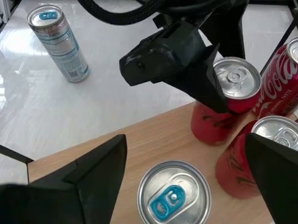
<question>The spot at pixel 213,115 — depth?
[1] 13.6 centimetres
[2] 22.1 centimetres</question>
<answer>2</answer>
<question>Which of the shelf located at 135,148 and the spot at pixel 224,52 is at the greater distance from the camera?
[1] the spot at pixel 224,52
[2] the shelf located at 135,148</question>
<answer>2</answer>
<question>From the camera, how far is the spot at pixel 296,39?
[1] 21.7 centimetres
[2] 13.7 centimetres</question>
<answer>1</answer>
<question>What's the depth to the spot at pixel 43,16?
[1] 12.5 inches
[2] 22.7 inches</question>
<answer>1</answer>
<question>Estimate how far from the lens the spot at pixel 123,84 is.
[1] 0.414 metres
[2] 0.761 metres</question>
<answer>1</answer>
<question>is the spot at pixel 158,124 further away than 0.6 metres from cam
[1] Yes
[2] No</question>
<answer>2</answer>
